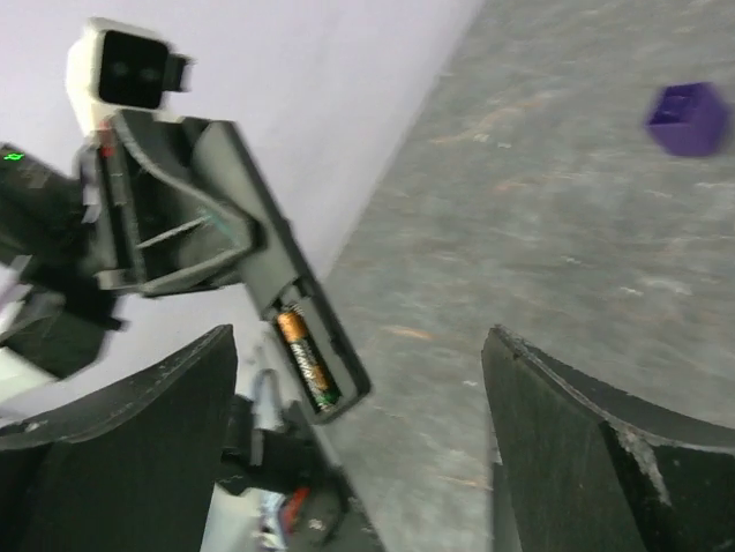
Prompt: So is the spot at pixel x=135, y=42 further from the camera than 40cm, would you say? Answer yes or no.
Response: No.

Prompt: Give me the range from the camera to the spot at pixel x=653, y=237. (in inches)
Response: Estimated at 13.6in.

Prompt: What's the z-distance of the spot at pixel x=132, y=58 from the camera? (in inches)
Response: Approximately 11.0in.

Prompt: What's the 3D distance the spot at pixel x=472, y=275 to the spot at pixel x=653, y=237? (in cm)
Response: Just about 16.8cm.

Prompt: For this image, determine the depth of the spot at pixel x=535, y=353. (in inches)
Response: It's about 4.5in away.

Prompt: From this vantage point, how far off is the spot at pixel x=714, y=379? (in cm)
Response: I'd estimate 28.0cm.

